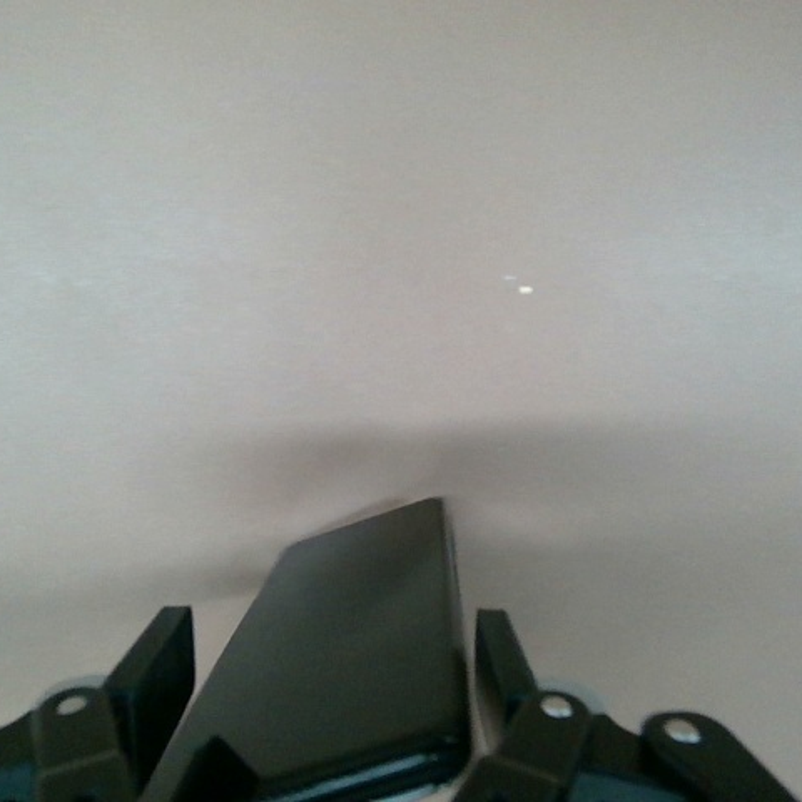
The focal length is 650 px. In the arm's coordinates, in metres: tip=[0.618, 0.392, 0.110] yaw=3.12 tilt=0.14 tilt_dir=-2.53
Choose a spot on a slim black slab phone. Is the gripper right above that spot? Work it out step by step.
Slim black slab phone: at (345, 645)
Where the gripper would land: (327, 560)
Offset right in the picture ≈ 0.002 m
Offset up in the picture ≈ -0.010 m
Picture right, in the arm's axes = (cos(yaw), sin(yaw)) = (cos(3.12), sin(3.12)) = (-1.000, 0.022)
Picture up, in the arm's axes = (-sin(yaw), cos(yaw)) = (-0.022, -1.000)
Move = offset right · picture right + offset up · picture up = 0.002 · (-1.000, 0.022) + (-0.010) · (-0.022, -1.000) = (-0.002, 0.010) m
Target = tip + move = (0.618, 0.392) + (-0.002, 0.010) = (0.616, 0.402) m
Distance to move = √((-0.002)² + 0.010²) = 0.010 m
Lined up (within 0.02 m)? 0.010 < 0.02, so yes
